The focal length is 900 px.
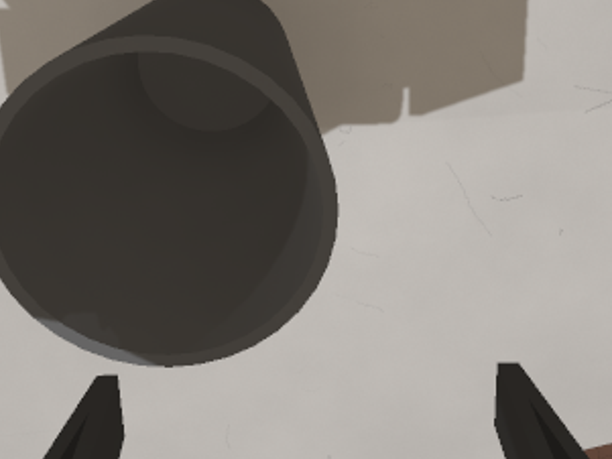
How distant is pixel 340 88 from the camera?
0.279 metres

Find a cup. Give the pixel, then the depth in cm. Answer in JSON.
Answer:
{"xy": [161, 183], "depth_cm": 24.8}

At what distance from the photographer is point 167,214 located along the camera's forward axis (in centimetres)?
23.7

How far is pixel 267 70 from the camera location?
169mm

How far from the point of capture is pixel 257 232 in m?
0.220

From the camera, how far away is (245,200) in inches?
9.36
